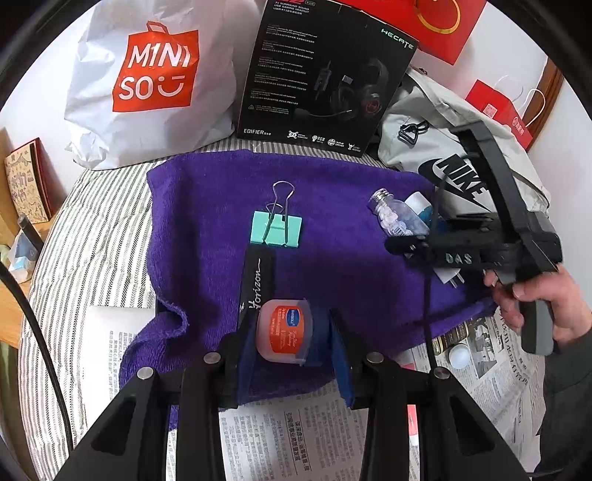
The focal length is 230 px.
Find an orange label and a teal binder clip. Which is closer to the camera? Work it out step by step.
Orange label: pixel (285, 335), depth ≈ 10.3 cm
Teal binder clip: pixel (276, 231), depth ≈ 19.2 cm
Compare the depths: 10.3 < 19.2
Closer: orange label
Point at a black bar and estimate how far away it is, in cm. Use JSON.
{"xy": [257, 281], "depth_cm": 16.2}
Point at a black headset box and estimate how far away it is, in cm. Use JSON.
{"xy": [326, 74], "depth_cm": 22.3}
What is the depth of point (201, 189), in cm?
19.7
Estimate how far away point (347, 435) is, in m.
0.124
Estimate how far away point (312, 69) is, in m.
0.215
